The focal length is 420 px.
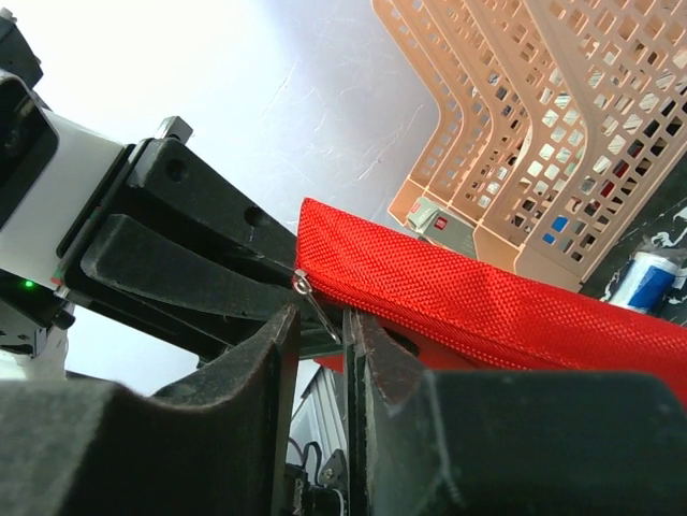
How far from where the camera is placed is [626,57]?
34.0cm

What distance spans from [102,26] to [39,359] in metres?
0.511

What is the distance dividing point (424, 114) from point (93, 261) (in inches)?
25.90

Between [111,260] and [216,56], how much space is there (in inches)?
22.86

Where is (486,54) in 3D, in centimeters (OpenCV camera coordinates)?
(16.4, -23.8, 48.1)

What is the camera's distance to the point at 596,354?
5.05 inches

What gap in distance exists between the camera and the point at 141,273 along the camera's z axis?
0.138 metres

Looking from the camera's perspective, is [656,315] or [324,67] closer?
[656,315]

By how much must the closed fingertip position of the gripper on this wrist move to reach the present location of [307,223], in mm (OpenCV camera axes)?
(-4, -30, -6)

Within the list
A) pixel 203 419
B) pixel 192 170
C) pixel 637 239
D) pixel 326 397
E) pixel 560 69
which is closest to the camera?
pixel 203 419

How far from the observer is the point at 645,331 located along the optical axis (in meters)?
0.128

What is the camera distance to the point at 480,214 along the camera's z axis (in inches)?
21.60

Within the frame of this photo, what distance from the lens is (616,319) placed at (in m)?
0.128

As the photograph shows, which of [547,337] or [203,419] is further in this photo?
[547,337]

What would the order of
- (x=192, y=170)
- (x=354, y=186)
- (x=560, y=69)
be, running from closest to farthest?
(x=192, y=170) → (x=560, y=69) → (x=354, y=186)

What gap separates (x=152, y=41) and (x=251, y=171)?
0.743ft

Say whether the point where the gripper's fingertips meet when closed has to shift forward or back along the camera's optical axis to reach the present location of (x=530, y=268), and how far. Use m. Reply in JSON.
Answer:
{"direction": "forward", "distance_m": 0.249}

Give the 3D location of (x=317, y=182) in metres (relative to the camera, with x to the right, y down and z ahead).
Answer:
(-0.046, -0.135, 0.717)

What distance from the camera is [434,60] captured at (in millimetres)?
543

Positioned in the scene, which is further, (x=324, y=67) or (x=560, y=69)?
(x=324, y=67)

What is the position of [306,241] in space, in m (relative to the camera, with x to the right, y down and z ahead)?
(-0.013, -0.007, 0.143)

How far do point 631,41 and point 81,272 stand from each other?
0.416 meters

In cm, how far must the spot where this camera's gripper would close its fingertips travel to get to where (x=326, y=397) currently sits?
71.4

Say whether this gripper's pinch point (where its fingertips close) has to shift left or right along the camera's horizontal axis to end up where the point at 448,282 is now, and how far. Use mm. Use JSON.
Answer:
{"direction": "right", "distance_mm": 40}

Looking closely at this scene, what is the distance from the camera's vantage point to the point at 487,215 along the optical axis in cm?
46.0

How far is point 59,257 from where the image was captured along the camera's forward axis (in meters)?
0.143

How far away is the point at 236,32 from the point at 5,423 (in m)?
0.685
